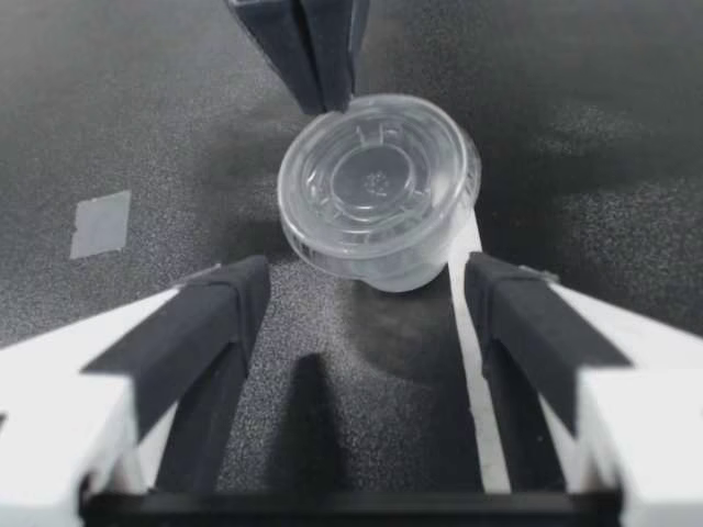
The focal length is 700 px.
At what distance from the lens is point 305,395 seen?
16.3 centimetres

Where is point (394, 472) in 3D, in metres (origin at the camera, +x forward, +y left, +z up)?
(0.149, -0.010, -0.043)

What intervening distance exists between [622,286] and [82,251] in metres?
0.146

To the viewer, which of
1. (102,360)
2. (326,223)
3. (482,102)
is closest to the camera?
(102,360)

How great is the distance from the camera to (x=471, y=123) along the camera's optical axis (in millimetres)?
189

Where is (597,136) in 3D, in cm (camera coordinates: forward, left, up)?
(17.7, -6.3, 3.5)

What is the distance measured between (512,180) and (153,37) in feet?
0.457

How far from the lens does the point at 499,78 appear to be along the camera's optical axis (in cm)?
19.4

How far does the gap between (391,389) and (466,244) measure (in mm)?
40

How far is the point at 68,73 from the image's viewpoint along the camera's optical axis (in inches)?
9.65

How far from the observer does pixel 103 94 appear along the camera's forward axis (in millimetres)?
234

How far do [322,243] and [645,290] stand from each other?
7.3 centimetres

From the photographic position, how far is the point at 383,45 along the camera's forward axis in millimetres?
211

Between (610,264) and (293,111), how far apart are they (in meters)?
0.101

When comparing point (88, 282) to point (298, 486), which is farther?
point (88, 282)

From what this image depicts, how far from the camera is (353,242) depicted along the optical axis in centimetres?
13.9

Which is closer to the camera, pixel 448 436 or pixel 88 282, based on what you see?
pixel 448 436

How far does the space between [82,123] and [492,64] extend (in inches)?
5.21

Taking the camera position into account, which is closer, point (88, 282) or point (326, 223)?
point (326, 223)

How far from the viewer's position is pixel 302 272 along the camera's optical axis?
0.589 feet

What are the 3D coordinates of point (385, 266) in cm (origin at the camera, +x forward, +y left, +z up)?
(14.1, -0.7, 0.1)

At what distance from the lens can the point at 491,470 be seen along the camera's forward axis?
0.145m

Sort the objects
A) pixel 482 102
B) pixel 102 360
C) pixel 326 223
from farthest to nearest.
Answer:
pixel 482 102 → pixel 326 223 → pixel 102 360
